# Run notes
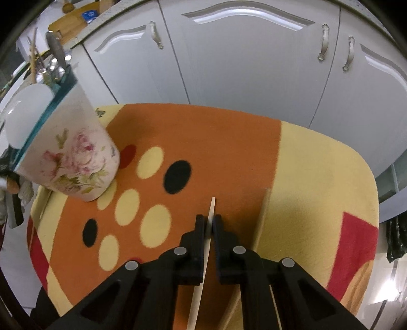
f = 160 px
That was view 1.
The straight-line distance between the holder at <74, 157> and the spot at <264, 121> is 0.205 m.
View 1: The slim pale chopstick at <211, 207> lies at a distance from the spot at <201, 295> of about 0.077 m.
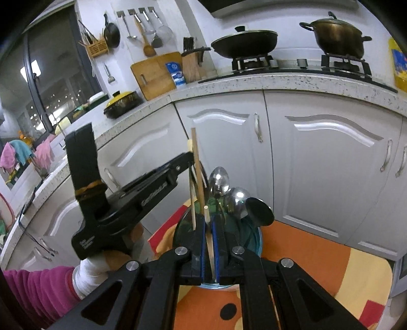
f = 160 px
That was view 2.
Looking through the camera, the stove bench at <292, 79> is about 0.285 m away.
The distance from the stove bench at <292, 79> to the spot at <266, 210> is 0.354 m.
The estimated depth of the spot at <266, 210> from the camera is 0.143 m.
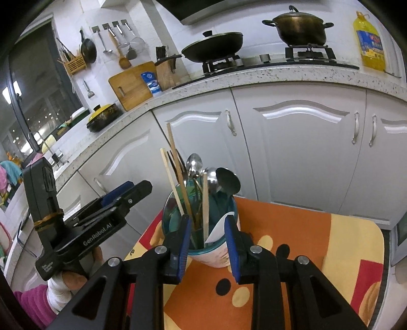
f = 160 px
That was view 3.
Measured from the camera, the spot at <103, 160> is 0.567 m away.
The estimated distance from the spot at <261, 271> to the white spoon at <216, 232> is 0.120 m.
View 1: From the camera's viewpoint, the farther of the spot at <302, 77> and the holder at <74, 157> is the spot at <302, 77>.
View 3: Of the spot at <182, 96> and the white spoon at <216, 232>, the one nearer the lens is the white spoon at <216, 232>.
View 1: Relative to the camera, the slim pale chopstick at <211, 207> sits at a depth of 0.133 m.
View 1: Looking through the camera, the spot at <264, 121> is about 0.167 m away.
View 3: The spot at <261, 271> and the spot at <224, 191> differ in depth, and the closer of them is the spot at <261, 271>.
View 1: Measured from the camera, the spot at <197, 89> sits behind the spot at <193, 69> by 0.073 m.
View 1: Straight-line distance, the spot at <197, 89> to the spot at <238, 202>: 0.483 m.
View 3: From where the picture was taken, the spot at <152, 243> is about 0.371 m away.
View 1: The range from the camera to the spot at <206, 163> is 0.155 m.
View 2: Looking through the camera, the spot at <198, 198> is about 0.204 m away.
